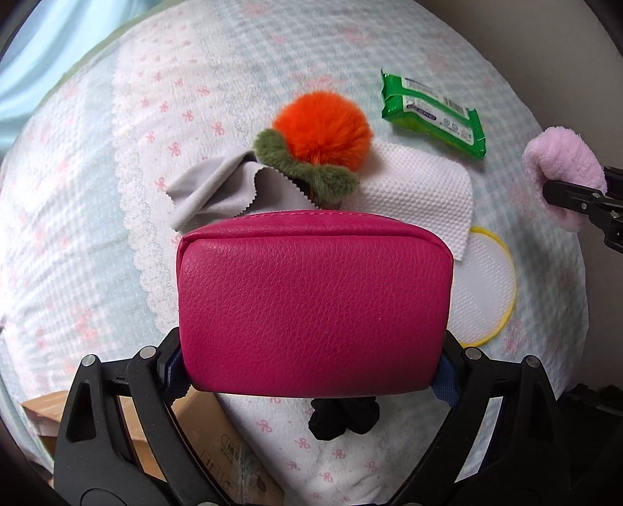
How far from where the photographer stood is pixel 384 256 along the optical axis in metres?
0.070

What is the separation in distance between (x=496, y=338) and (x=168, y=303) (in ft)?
1.115

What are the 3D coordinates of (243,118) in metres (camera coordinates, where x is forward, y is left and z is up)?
(0.207, 0.067, 0.117)

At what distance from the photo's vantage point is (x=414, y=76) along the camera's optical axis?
0.223m

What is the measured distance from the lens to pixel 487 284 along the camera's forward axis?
7.82 inches

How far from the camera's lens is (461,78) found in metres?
0.229

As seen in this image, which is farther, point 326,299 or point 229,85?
point 229,85

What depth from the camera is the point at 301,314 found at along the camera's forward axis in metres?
0.067

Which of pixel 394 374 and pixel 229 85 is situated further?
pixel 229 85

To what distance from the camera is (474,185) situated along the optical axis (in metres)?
0.210

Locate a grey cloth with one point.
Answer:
[218,191]

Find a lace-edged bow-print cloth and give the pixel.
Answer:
(148, 129)

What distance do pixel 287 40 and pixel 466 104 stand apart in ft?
0.783

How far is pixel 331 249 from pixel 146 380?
74 mm

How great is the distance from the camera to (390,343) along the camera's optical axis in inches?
2.65

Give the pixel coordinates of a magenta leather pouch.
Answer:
(312, 304)

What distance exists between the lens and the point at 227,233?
7.3 cm

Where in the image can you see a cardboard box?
(218, 448)

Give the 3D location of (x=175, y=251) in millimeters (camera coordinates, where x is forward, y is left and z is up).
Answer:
(192, 123, -12)

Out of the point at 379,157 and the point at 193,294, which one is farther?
the point at 379,157

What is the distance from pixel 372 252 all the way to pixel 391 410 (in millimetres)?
207
